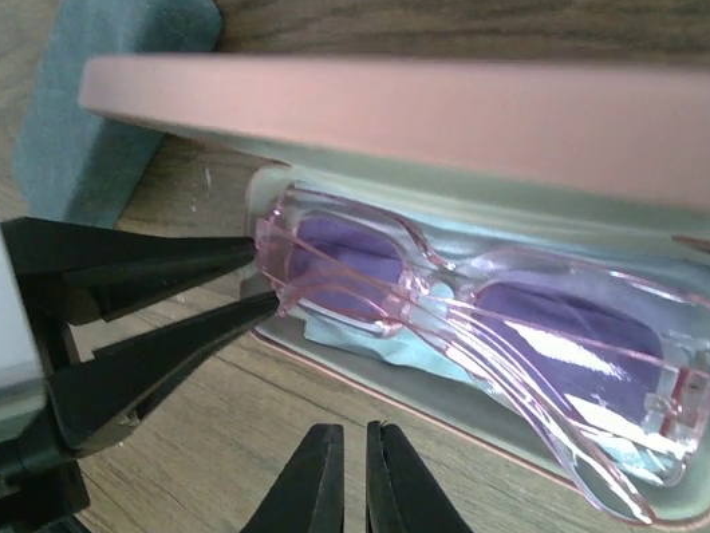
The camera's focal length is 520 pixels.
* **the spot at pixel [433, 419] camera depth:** 173 millimeters
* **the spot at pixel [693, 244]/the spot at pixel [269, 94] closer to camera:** The spot at pixel [269, 94]
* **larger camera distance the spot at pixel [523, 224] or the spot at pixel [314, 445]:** The spot at pixel [523, 224]
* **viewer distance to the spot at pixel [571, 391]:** 140 millimeters
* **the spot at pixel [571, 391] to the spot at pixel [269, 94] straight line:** 108 millimeters
